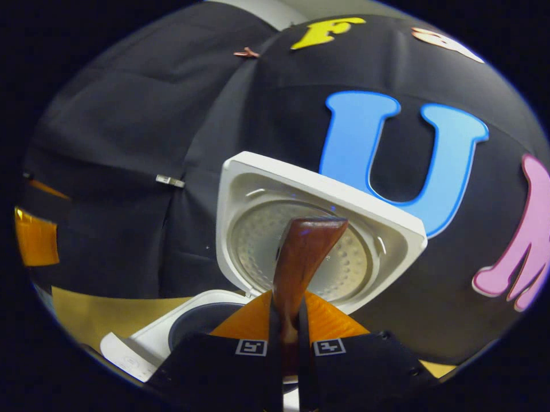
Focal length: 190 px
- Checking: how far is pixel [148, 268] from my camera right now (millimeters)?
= 495
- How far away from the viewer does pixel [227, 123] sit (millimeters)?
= 335
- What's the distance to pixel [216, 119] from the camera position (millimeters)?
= 339
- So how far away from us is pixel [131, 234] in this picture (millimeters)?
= 447
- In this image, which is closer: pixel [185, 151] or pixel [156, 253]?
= pixel [185, 151]
